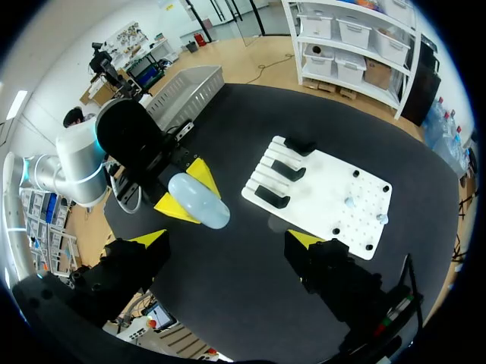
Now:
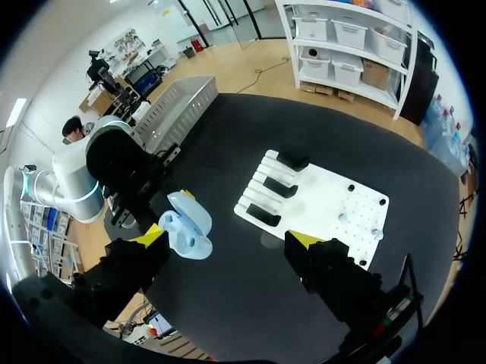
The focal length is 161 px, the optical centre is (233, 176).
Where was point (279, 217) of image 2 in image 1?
[288, 198]
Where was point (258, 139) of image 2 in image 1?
[264, 126]
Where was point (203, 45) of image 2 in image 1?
[206, 40]
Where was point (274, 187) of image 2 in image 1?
[282, 170]
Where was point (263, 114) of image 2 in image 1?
[270, 103]
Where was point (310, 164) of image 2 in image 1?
[316, 150]
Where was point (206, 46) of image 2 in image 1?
[209, 41]
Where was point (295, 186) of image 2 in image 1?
[303, 169]
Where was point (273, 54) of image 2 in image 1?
[276, 50]
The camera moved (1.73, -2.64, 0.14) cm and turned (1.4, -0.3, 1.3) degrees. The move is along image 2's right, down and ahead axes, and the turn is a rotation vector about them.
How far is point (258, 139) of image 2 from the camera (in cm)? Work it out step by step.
Match in image 1: (264, 126)
Lens distortion: small
Corrected for the turn = (264, 126) rotated by (-1.4, 0.3, -1.3) degrees = (264, 130)
Parallax in y = 130 − 139 = -9 px, too small to triangulate
Estimated depth ≈ 37.9 cm
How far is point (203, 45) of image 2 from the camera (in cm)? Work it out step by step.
Match in image 1: (206, 40)
Lens distortion: too large to triangulate
Estimated depth ≈ 309.2 cm
